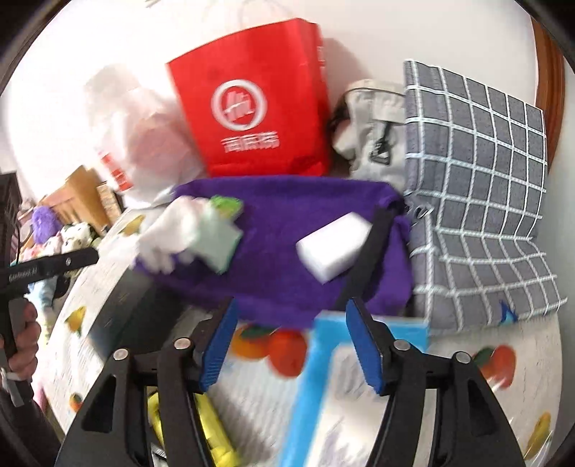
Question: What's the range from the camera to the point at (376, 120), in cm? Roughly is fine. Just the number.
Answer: 26

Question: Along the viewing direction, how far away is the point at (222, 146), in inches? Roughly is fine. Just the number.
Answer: 13

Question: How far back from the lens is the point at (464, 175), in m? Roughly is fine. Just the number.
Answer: 0.19

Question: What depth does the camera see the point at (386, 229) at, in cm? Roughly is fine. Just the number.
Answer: 23

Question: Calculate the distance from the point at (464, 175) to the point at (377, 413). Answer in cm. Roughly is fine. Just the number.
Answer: 26

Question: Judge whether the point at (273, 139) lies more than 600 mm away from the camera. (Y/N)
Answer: N

